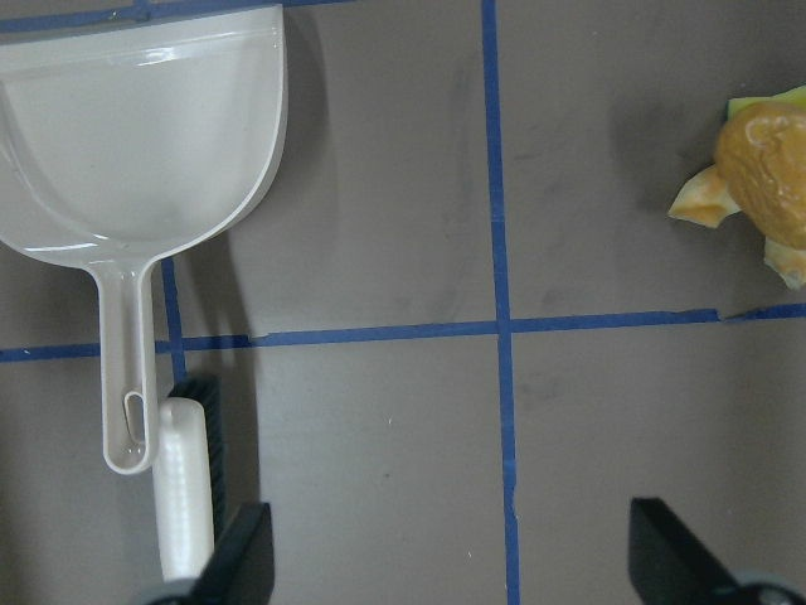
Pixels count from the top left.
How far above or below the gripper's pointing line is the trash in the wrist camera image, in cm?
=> up by 11.2
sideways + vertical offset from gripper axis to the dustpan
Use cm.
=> left by 20.4; up by 14.7
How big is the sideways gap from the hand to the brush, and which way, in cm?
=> left by 15.5
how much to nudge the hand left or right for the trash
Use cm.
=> right by 19.3
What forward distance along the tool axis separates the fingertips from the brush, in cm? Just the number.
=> 21.5
